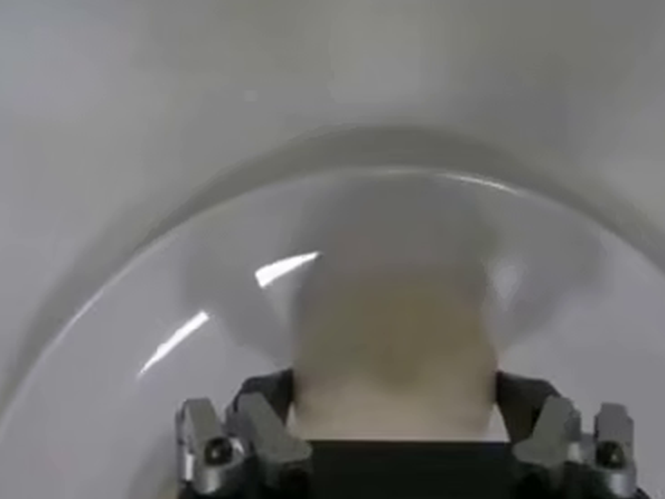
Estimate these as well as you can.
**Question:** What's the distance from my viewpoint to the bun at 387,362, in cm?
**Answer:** 23.6

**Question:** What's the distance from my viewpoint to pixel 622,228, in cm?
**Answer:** 24.8

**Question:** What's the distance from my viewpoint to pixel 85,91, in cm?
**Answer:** 24.9

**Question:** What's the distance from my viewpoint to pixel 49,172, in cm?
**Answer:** 24.7

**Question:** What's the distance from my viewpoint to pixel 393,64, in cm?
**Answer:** 25.0

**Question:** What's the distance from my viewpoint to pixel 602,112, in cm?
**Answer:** 25.1

